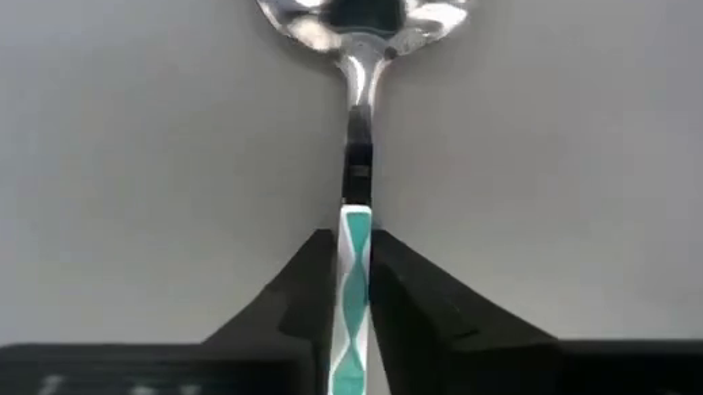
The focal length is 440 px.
**Question:** What's the as-the-crow-flies distance from point <484, 152> to the spoon @ <356, 100>? A rough figure will do.
**Answer:** 3 cm

**Question:** If I'm looking through this camera, how far away is the spoon @ <356, 100>? A rough figure will do.
**Answer:** 9 cm

**Question:** camera to point <484, 152> distance pls
A rough figure will do.
**Answer:** 9 cm

**Question:** Can you estimate how far point <355, 62> is from point <54, 325>? A rough figure will do.
**Answer:** 10 cm

